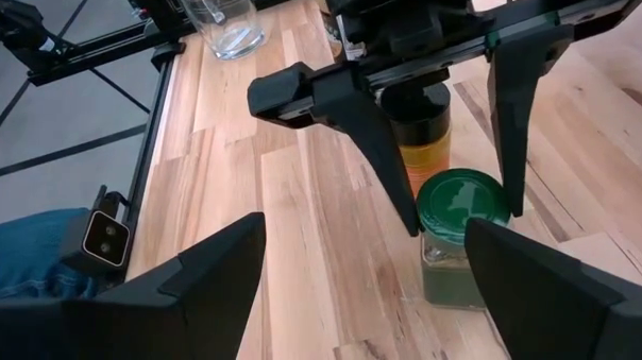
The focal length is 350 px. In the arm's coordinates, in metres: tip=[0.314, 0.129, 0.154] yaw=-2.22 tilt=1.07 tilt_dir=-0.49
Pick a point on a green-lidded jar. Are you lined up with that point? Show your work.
Green-lidded jar: at (462, 195)
Where the gripper would land if lowered straight down: (419, 346)
Offset right in the picture: about 0.039 m
Offset up in the picture: about 0.042 m
Picture right, in the arm's axes = (cos(yaw), sin(yaw)) = (cos(-2.22), sin(-2.22)) = (-0.605, -0.797)
Picture up, in the arm's axes = (-sin(yaw), cos(yaw)) = (0.797, -0.605)
Move = offset right * picture right + offset up * picture up = 0.039 * (-0.605, -0.797) + 0.042 * (0.797, -0.605) = (0.010, -0.056) m
Target = tip + move = (0.314, 0.129) + (0.010, -0.056) = (0.324, 0.073) m
Distance to move = sqrt(0.010^2 + (-0.056)^2) = 0.057 m
Lined up (within 0.02 m)? 0.057 >= 0.02, so no
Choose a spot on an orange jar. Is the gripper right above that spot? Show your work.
Orange jar: at (415, 106)
Where the gripper would land if lowered straight down: (419, 346)
Offset right in the picture: about 0.025 m
Offset up in the picture: about 0.107 m
Picture right, in the arm's axes = (cos(yaw), sin(yaw)) = (cos(-2.22), sin(-2.22)) = (-0.605, -0.797)
Picture up, in the arm's axes = (-sin(yaw), cos(yaw)) = (0.797, -0.605)
Move = offset right * picture right + offset up * picture up = 0.025 * (-0.605, -0.797) + 0.107 * (0.797, -0.605) = (0.070, -0.085) m
Target = tip + move = (0.314, 0.129) + (0.070, -0.085) = (0.384, 0.044) m
Distance to move = sqrt(0.070^2 + (-0.085)^2) = 0.110 m
Lined up (within 0.02 m)? 0.110 >= 0.02, so no
